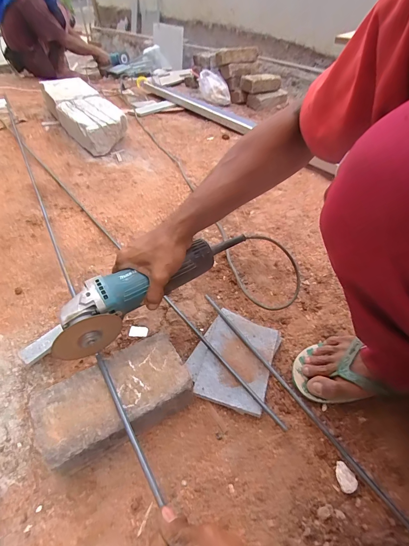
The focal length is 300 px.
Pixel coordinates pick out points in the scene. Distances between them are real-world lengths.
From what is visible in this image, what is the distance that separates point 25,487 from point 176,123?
139.0cm

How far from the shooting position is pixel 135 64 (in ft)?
7.431

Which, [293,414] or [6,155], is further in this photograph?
[6,155]

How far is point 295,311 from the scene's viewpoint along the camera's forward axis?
60.2 centimetres

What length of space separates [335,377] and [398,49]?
1.358ft

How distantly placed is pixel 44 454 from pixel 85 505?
9.1 cm

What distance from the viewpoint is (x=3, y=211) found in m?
0.830

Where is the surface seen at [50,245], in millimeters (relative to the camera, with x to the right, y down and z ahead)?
(-369, -65, 719)

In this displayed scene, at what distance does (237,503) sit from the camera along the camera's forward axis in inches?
15.63

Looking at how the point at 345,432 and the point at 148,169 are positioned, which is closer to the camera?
the point at 345,432

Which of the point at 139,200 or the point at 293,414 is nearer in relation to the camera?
the point at 293,414

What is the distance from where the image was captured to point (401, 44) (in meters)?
0.224

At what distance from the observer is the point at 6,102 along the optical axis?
152.6 cm

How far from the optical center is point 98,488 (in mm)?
405

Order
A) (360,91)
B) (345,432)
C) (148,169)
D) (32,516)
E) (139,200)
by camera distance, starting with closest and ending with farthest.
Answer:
1. (360,91)
2. (32,516)
3. (345,432)
4. (139,200)
5. (148,169)

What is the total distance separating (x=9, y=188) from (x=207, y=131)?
81.2 centimetres

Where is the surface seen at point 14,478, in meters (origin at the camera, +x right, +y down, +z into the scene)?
(-0.268, 0.290, 0.423)

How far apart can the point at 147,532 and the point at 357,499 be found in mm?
277

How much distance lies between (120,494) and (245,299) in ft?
1.261

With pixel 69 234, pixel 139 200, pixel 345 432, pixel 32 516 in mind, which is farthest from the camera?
pixel 139 200

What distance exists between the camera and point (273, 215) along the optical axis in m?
0.877

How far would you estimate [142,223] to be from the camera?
0.804 meters

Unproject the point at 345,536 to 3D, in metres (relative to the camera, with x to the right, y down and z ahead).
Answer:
(0.175, 0.328, 0.374)
